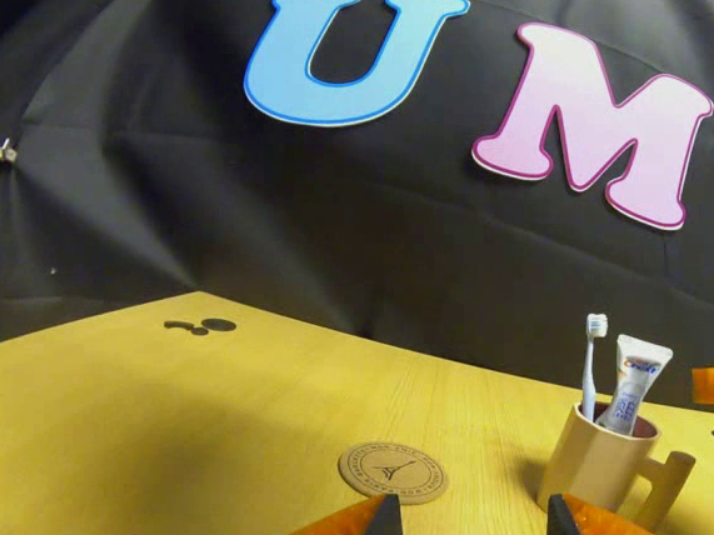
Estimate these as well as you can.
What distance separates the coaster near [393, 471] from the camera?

29.6 centimeters

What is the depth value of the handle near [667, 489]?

17.8 centimeters

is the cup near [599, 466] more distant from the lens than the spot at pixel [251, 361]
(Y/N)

N

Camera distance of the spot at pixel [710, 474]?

28.8 centimeters

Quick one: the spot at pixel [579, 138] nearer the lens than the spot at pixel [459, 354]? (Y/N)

Y

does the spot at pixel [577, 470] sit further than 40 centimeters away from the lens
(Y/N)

N

